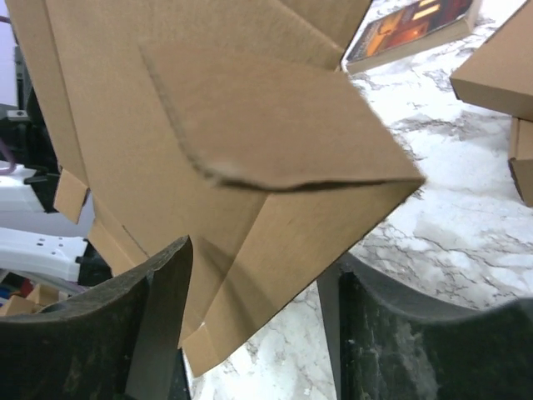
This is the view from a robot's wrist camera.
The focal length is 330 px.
(1) If the hand keeps moving straight where it points, how far until the fingertips are level with the cardboard at (520,146)?
Solution: 10.9 centimetres
(2) Could you tell me how far to the left or right the cardboard at (520,146) is from the fingers?
Solution: right: 20.4 centimetres
